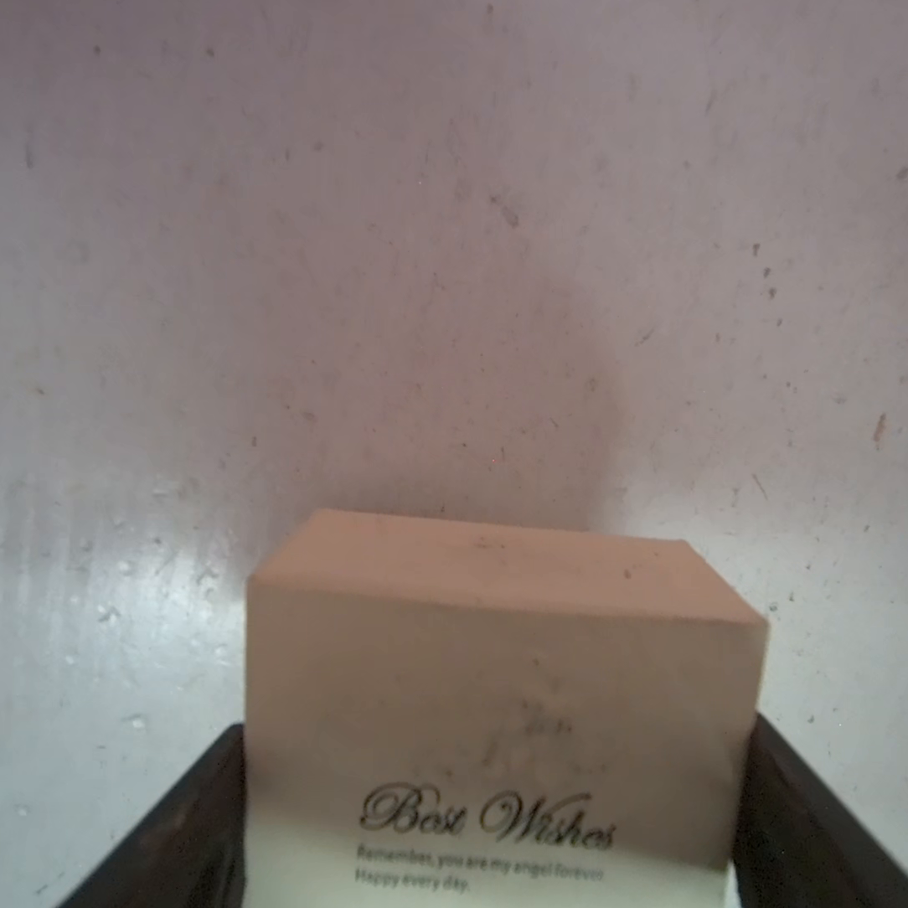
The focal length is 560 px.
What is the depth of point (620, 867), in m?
0.089
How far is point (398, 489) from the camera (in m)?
0.128
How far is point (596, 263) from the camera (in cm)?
12.6
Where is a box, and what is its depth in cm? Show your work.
Pixel: (504, 685)
Edge pixels: (246, 729), (748, 737)
Span in pixels = sqrt((748 - 246)^2 + (737 - 729)^2) = 502 px
Real span: about 7.6 cm
Distance from the camera = focal length * real span / span in pixels = 560 * 7.6 / 502 = 8.5 cm
